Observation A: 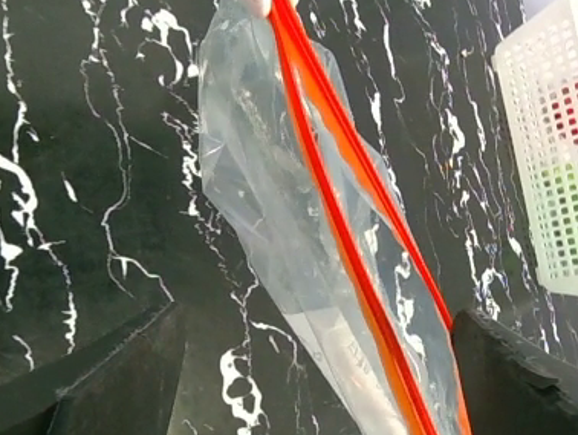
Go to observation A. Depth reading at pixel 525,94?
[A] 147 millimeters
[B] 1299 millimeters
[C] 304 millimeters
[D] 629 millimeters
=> D
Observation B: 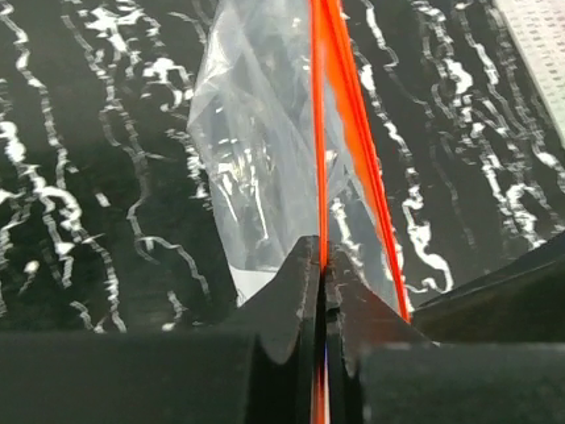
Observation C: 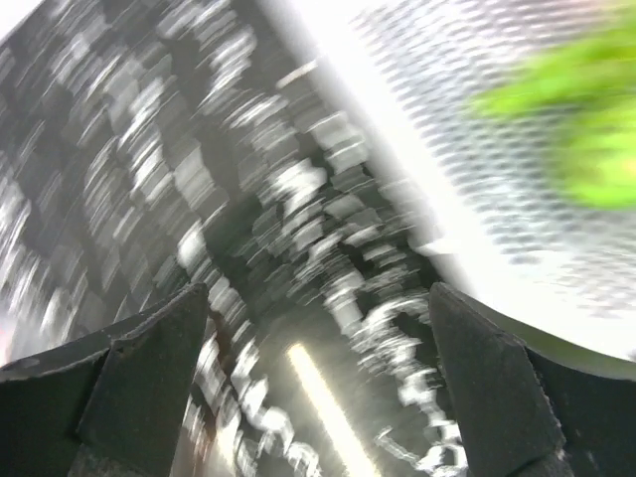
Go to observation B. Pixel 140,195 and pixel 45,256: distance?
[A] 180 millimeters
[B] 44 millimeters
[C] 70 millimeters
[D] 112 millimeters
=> C
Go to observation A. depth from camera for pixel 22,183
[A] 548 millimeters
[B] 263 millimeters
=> B
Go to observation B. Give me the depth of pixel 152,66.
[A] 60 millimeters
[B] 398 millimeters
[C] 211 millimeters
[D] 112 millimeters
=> B
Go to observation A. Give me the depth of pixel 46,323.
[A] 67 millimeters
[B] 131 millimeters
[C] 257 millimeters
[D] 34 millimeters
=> C
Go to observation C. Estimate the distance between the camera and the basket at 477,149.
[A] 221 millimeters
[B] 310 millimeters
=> B
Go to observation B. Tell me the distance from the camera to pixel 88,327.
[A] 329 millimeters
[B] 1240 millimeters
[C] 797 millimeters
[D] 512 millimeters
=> A
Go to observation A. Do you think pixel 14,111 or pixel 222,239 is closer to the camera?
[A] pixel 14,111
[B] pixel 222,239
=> A
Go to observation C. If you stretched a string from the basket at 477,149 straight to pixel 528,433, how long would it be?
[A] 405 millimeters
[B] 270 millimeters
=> B
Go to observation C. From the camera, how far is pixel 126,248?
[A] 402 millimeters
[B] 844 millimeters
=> A
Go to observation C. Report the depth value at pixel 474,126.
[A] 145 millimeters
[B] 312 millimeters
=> B
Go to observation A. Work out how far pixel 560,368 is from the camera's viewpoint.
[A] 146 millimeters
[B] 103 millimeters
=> B
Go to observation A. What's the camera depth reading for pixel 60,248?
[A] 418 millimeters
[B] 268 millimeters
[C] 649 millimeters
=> B
